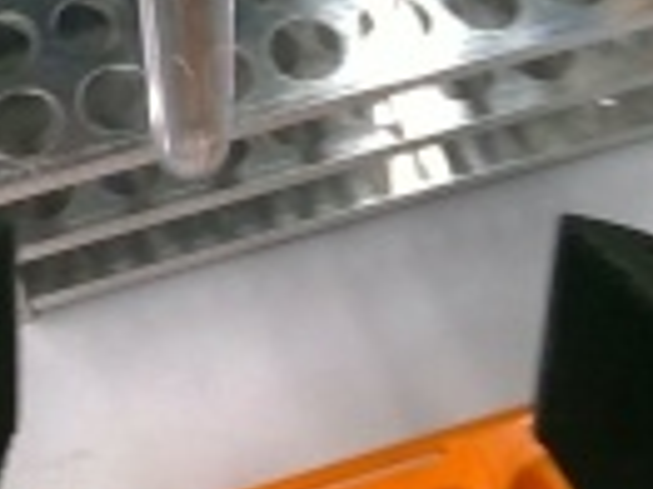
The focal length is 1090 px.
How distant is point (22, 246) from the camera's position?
263 millimetres

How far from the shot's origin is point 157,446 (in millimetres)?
287

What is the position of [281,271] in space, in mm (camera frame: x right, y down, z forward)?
(-14, 8, 314)

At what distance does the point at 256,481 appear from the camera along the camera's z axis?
11.26 inches

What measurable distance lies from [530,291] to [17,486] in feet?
0.50

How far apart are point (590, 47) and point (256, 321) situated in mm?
116

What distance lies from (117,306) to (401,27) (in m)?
0.11

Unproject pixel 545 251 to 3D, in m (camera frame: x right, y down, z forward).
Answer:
(0.061, 0.002, 0.325)

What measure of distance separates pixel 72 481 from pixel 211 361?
5.0 centimetres

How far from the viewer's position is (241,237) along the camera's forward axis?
11.90 inches

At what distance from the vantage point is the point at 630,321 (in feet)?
0.31

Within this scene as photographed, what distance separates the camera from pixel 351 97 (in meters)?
0.26

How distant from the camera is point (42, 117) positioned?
24.8 cm

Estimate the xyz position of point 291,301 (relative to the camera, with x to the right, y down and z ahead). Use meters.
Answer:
(-0.011, 0.016, 0.310)

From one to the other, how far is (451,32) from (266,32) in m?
0.04

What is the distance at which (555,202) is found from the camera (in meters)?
0.33

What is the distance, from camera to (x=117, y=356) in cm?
29.8
